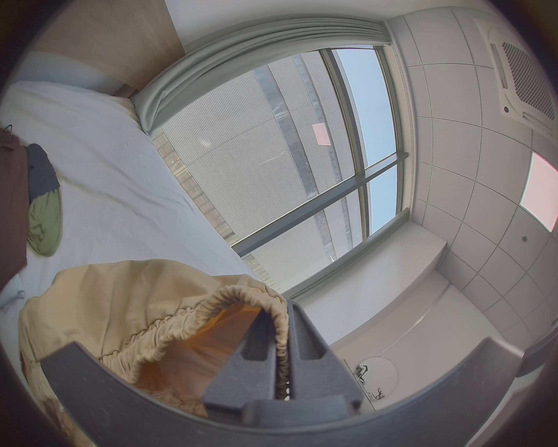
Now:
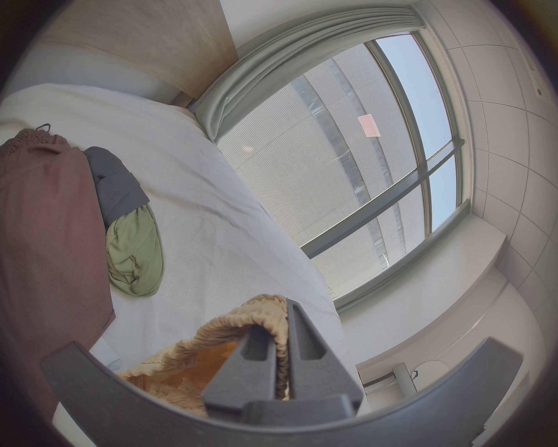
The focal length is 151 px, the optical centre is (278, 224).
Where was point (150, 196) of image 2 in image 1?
[62, 182]
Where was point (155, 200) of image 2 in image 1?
[66, 185]
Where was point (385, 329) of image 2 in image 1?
[322, 328]
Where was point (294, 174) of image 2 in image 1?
[225, 171]
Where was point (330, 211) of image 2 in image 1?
[262, 210]
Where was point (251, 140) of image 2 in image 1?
[185, 134]
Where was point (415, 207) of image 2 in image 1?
[351, 212]
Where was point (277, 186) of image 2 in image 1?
[208, 182]
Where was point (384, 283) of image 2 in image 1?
[320, 283]
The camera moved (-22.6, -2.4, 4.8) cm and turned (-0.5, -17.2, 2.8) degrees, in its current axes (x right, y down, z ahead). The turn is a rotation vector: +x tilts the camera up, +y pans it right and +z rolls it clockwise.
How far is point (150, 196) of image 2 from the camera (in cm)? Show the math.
Same point in image 1: (62, 182)
Lens distortion: too large to triangulate
Estimated depth ~ 26.3 cm
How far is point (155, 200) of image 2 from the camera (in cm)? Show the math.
Same point in image 1: (66, 185)
Lens distortion: too large to triangulate
Estimated depth ~ 27.2 cm
